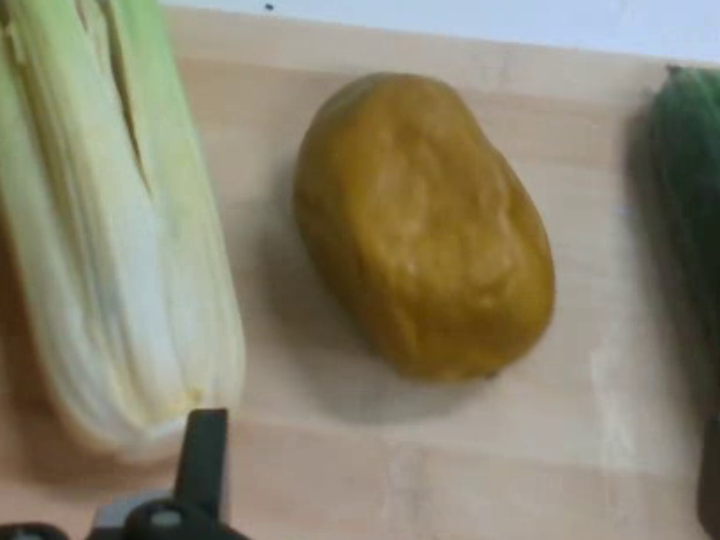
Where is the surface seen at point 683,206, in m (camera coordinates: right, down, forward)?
(0.095, -0.019, 0.325)

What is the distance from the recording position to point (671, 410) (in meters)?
0.324

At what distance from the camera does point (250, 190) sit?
33.7cm

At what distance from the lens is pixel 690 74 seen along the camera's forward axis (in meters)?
0.340

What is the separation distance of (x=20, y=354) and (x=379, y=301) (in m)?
0.111

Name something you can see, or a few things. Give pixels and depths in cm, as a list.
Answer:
- potato [423, 226]: 28.6 cm
- celery [97, 182]: 28.8 cm

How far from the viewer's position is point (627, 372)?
0.327 m

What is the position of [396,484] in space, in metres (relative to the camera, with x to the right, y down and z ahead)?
(0.010, 0.062, 0.309)

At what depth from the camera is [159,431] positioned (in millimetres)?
271

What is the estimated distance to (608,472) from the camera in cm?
31.6

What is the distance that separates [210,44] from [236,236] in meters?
0.071

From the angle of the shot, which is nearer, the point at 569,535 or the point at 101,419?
the point at 101,419

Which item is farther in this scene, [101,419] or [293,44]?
[293,44]

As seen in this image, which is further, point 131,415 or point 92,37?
point 92,37

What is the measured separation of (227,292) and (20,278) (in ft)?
0.191

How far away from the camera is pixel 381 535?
30.3cm

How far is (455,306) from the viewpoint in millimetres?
282
